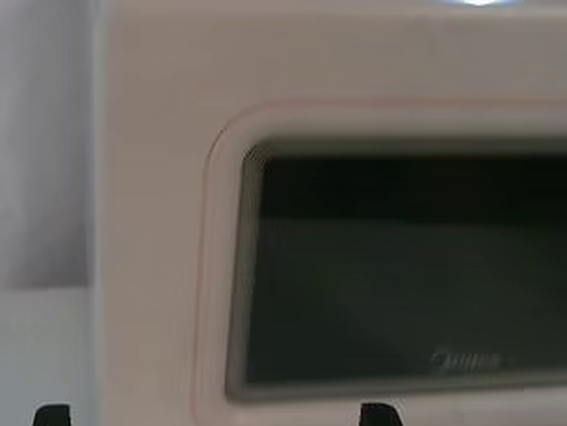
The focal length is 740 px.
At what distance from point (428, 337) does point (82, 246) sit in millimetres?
351

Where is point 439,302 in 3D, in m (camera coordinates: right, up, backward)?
(0.067, -0.039, -0.340)

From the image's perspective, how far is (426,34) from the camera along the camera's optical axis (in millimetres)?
276

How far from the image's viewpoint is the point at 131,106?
0.258m

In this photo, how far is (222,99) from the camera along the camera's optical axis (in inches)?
10.47

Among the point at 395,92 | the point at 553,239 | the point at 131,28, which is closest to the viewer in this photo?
the point at 131,28

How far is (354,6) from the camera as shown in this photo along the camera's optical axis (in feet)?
0.875

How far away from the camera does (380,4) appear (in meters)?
0.270

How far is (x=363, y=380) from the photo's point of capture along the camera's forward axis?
34.5 centimetres

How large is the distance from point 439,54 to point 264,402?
16.6cm

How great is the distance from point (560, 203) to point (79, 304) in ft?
1.114

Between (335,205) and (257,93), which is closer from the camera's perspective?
(257,93)

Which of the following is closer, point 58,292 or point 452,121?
point 452,121

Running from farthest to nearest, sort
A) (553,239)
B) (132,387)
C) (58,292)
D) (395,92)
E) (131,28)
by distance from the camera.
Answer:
(58,292), (553,239), (132,387), (395,92), (131,28)

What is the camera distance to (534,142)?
0.314 meters

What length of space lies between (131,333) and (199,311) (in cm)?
3.0

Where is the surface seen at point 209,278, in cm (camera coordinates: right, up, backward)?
(-3.1, -2.6, -29.8)

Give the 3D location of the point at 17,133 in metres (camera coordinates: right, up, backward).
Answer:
(-0.209, 0.063, -0.555)

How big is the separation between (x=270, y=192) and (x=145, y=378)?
0.096 m

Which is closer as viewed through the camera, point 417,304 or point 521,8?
point 521,8

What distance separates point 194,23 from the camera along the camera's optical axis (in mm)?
251

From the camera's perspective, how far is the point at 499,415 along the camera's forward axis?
1.208ft
